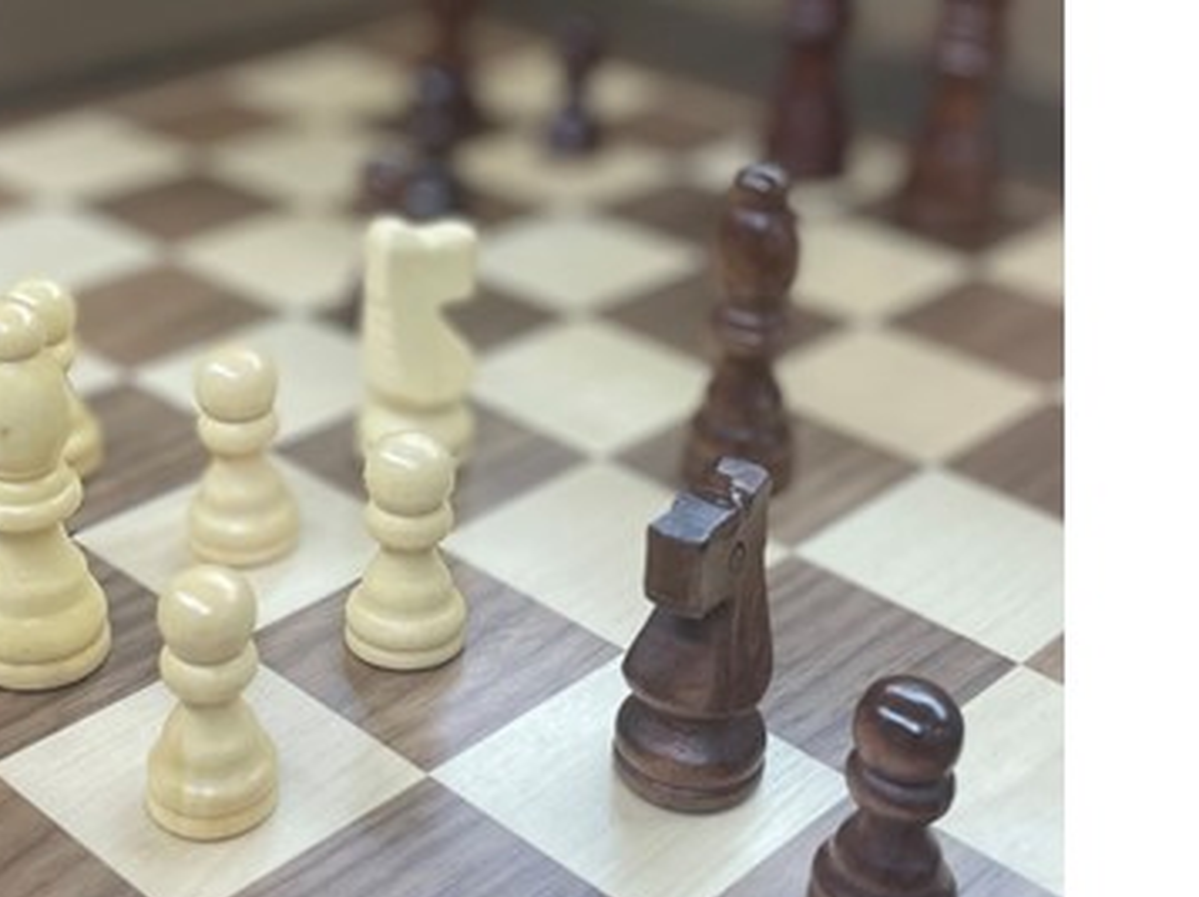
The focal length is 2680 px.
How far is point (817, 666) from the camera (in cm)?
40.8
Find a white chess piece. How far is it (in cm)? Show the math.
Position in the image: (25, 512)
Endpoints: (5, 300), (45, 687)
Size in pixels = √((45 - 5)² + (687 - 300)²) = 389 px
Actual size ≈ 5.6 cm
Depth = focal length × actual size / size in pixels = 2680 × 5.6 / 389 = 38.6 cm
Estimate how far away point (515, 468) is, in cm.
46.3
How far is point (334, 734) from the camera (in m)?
0.389
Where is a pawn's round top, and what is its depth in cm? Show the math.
Position in the image: (908, 730)
Endpoints: (864, 697), (955, 760)
Size in pixels = √((955 - 864)² + (760 - 697)²) = 111 px
Actual size ≈ 1.4 cm
Depth = focal length × actual size / size in pixels = 2680 × 1.4 / 111 = 33.8 cm
